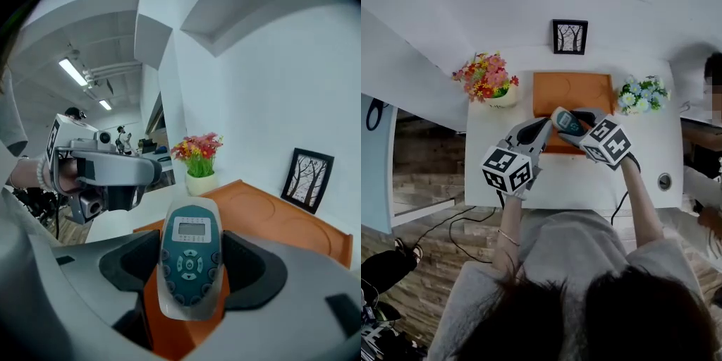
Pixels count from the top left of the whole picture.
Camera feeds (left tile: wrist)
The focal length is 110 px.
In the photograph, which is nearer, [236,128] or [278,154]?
[278,154]

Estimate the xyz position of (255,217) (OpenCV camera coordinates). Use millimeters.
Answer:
(118, 60, 140)

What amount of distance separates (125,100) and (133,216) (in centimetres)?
520.6

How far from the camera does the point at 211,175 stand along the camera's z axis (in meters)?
0.292

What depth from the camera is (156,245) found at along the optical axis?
8.4 centimetres

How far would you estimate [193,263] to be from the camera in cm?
6.8

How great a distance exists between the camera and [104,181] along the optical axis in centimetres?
8.4

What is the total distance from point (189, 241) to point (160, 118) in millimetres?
1007

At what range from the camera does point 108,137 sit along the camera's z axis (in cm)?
14.6

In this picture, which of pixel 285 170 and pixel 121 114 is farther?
pixel 121 114

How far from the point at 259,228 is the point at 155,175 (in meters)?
0.156

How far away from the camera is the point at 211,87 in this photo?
36.7cm

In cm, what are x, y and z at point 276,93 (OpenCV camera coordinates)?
(27.6, -25.8, 18.5)

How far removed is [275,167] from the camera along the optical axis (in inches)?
10.69

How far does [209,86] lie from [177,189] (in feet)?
1.536

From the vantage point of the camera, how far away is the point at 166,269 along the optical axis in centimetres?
6.9

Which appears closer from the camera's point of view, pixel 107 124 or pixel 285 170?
pixel 285 170

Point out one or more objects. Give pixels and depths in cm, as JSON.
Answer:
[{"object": "orange container", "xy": [280, 219], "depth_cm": 11.8}, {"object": "remote control", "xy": [190, 261], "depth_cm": 6.9}]
